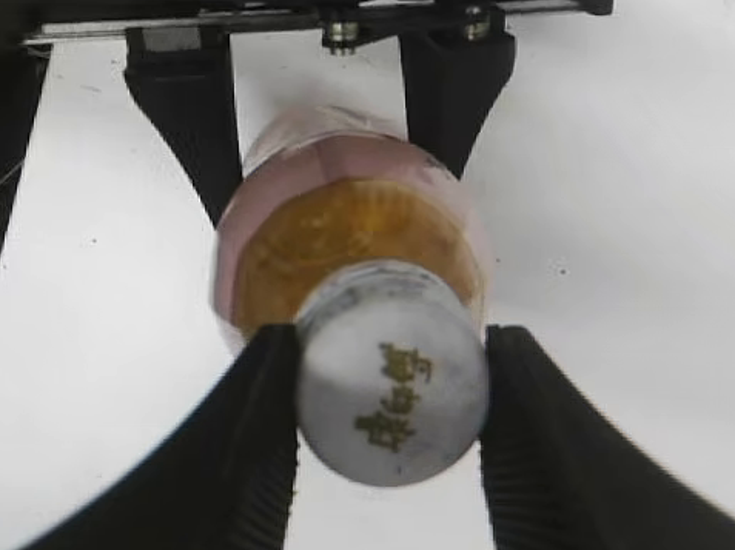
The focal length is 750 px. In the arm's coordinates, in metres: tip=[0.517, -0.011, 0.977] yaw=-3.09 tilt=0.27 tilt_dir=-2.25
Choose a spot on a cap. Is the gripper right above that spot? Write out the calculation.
Cap: at (393, 399)
Spot straight below the gripper: (394, 385)
Gap right in the image: about -0.003 m
Gap up in the image: about 0.005 m
Image right, in the arm's axes = (cos(yaw), sin(yaw)) = (cos(-3.09), sin(-3.09)) = (-0.999, -0.052)
Image up, in the arm's axes = (-sin(yaw), cos(yaw)) = (0.052, -0.999)
Move = gap right * image right + gap up * image up = -0.003 * (-0.999, -0.052) + 0.005 * (0.052, -0.999) = (0.003, -0.005) m
New position = tip + move = (0.517, -0.011) + (0.003, -0.005) = (0.520, -0.016) m
Length of the move = sqrt(0.003^2 + (-0.005)^2) = 0.006 m
Lined up (within 0.02 m)? 0.006 < 0.02, so yes
